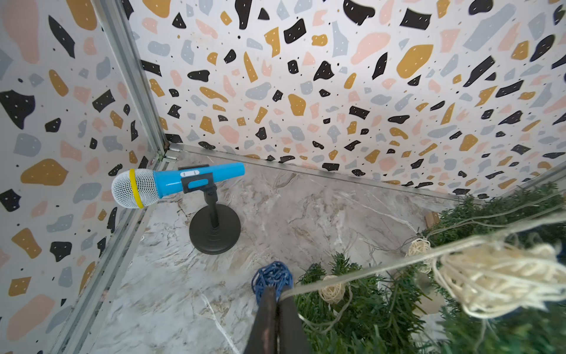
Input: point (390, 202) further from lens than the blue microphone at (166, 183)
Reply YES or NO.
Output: YES
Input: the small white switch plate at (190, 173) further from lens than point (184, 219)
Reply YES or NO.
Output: NO
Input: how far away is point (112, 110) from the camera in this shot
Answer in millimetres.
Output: 417mm
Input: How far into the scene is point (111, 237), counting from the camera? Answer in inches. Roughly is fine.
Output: 17in
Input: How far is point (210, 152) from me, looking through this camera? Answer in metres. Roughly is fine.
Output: 0.58m
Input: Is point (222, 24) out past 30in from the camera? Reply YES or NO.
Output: NO
